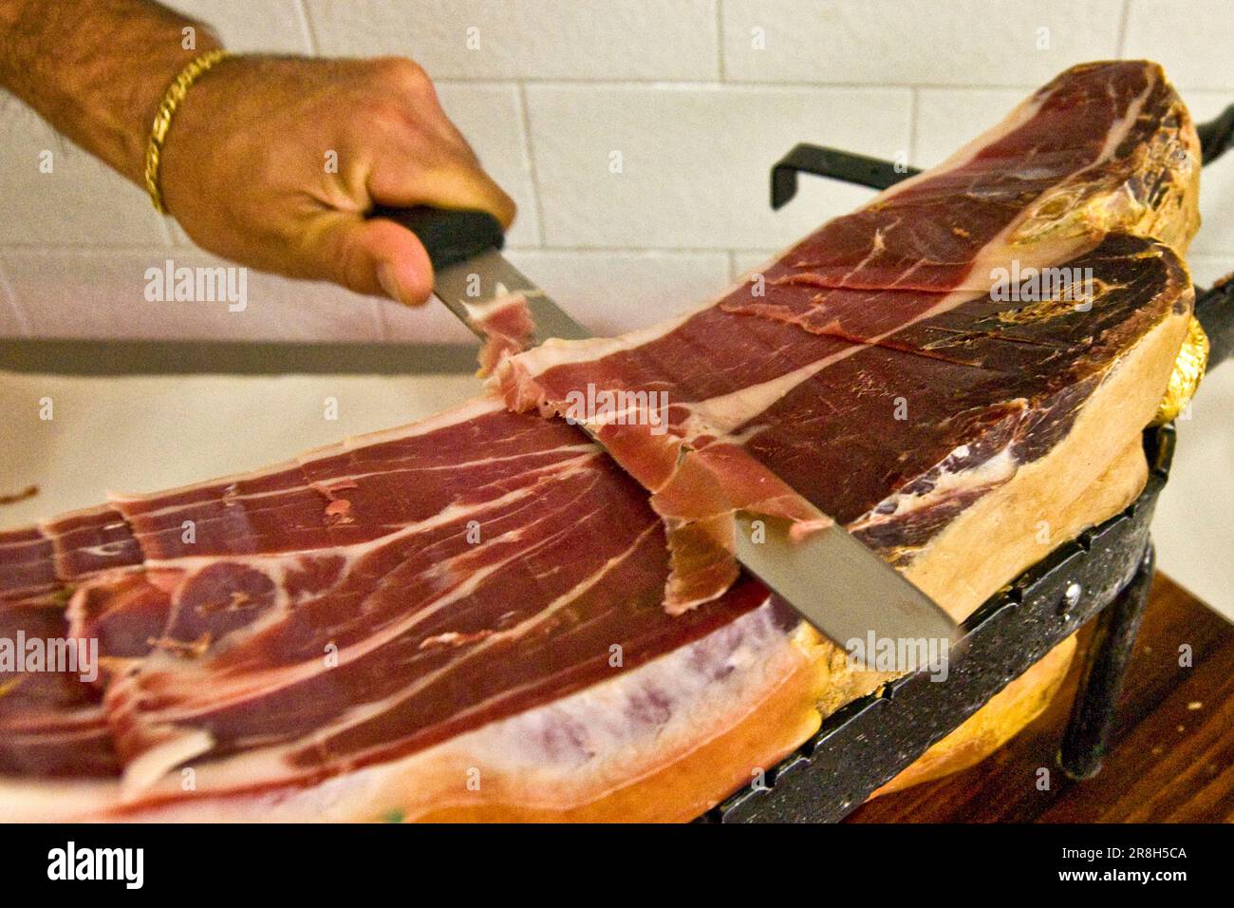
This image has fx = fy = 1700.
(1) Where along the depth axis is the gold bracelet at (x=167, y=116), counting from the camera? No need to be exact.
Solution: 86 centimetres
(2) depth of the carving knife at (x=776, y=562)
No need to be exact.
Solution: 61 centimetres
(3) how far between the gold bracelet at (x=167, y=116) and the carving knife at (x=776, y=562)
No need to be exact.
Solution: 43 centimetres
